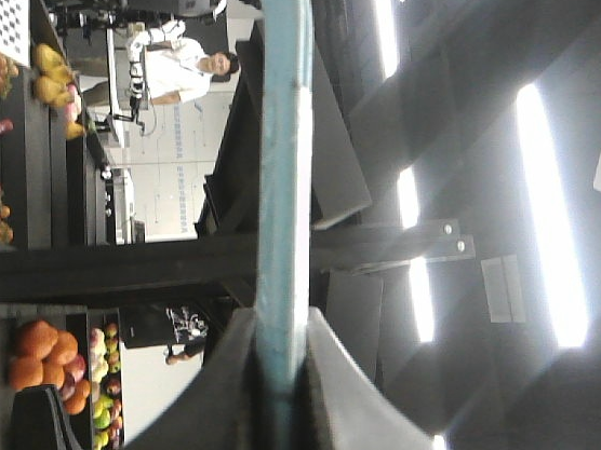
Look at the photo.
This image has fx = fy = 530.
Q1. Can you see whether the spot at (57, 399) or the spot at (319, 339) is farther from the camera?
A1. Of the spot at (57, 399) and the spot at (319, 339), the camera is farther from the spot at (57, 399).

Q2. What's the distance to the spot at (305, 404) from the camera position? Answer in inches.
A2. In this image, the depth of the spot at (305, 404) is roughly 3.4 inches.

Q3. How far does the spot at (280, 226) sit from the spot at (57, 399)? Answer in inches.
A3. Taking depth into account, the spot at (57, 399) and the spot at (280, 226) are 14.1 inches apart.

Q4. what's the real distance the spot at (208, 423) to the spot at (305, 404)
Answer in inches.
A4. distance from the spot at (208, 423) to the spot at (305, 404) is roughly 0.8 inches

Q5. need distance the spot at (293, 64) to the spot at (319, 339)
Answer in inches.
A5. The straight-line distance between the spot at (293, 64) and the spot at (319, 339) is 1.9 inches.

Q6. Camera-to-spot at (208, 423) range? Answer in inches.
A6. The range from the camera to the spot at (208, 423) is 2.8 inches.

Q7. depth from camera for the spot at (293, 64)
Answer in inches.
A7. The estimated depth of the spot at (293, 64) from the camera is 3.5 inches.

